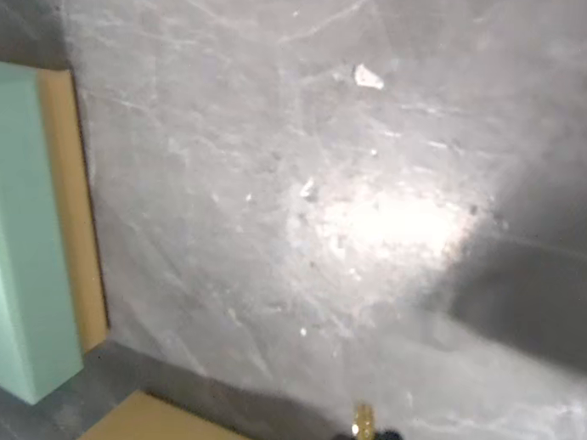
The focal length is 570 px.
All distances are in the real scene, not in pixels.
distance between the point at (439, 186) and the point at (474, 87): 2 cm
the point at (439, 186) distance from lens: 11 cm
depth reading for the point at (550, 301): 10 cm
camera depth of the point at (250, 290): 14 cm
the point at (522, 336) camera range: 11 cm
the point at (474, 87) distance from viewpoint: 9 cm
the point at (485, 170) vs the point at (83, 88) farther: the point at (83, 88)
